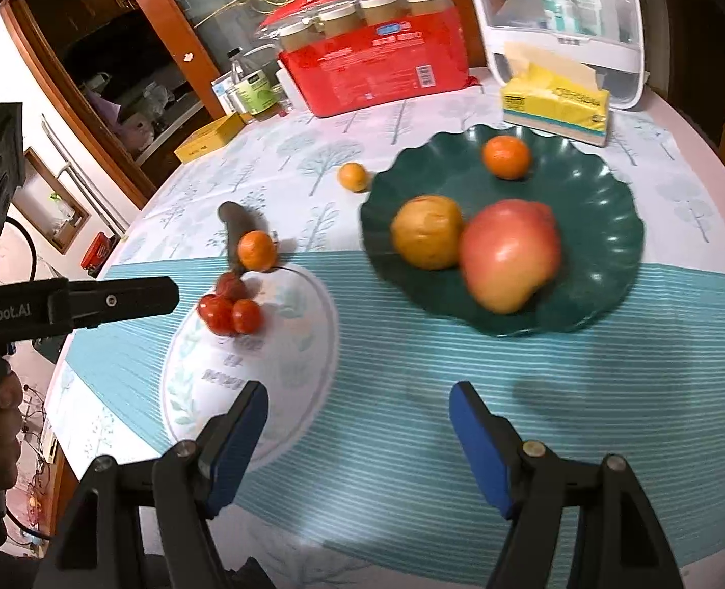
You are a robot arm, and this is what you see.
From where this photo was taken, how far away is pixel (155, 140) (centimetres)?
119.0
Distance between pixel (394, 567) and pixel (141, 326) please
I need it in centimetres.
38.8
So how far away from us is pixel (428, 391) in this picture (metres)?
0.186
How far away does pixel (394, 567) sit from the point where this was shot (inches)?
5.0
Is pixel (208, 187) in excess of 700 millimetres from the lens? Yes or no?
no
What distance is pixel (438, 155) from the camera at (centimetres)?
29.1
